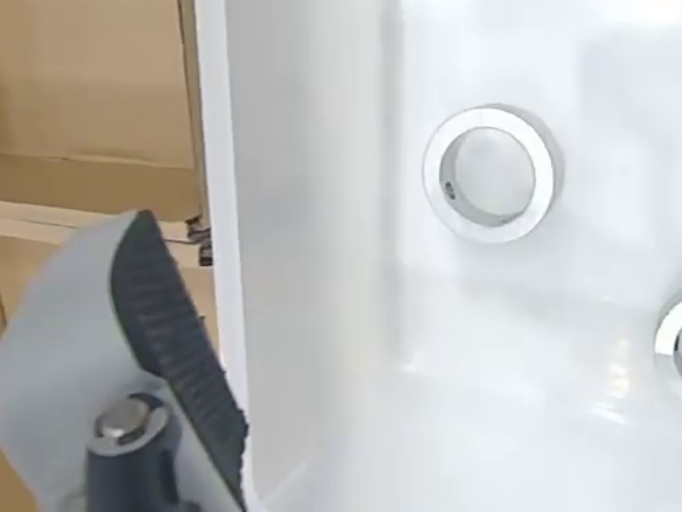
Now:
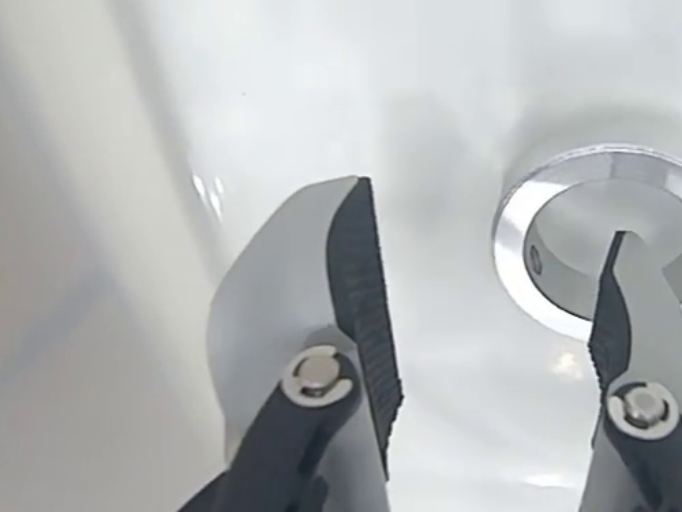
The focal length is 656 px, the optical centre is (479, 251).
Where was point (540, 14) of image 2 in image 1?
[618, 34]
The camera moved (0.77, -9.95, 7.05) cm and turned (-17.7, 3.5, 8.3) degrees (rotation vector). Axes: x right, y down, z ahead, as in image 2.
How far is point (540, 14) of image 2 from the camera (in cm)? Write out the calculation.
Match in image 1: (618, 34)
Lens distortion: small
Corrected for the turn = (618, 34) rotated by (17.7, -3.5, -8.3) degrees = (543, -240)
Parallax in y = -240 - 14 = -254 px
Pixels from centre = -240 - 251 = -491 px
Depth = (focal length × move down - pixels from centre × move ahead) / parallax = (656 × (-9.95) - (-491) × 7.05) / (-254) = (-6527.2 - (-3461.55)) / (-254) = -3065.65 / (-254) = 12.1 cm
